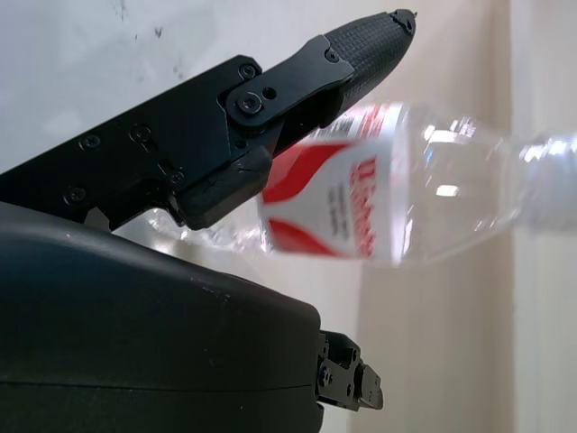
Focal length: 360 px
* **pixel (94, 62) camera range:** 0.14 metres
